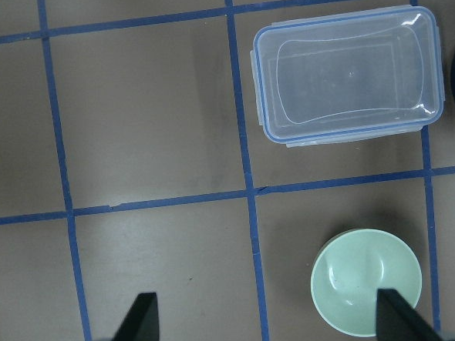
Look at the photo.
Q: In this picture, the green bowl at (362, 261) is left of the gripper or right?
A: right
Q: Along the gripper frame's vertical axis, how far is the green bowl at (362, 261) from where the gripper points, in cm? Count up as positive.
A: -10.1
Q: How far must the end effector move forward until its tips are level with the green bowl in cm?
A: 31.3
